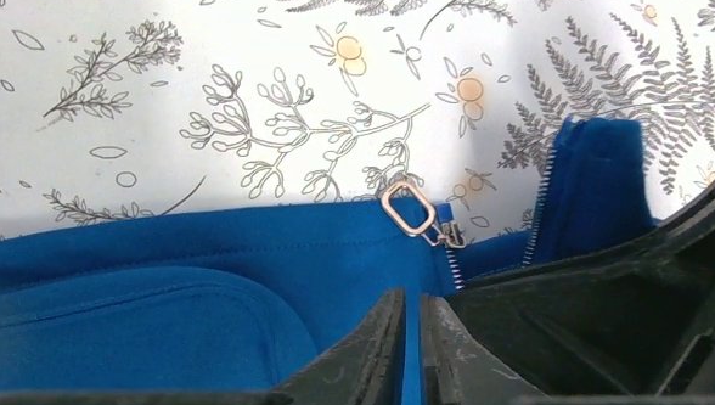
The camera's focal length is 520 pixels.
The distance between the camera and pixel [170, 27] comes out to eight inches.
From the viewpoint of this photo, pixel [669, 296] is six inches away.
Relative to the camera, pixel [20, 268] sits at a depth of seven inches.
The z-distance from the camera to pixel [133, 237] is eight inches.
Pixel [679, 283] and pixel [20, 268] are eight inches apart.
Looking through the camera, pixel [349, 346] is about four inches away.
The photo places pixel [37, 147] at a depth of eight inches.
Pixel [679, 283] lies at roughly six inches from the camera.
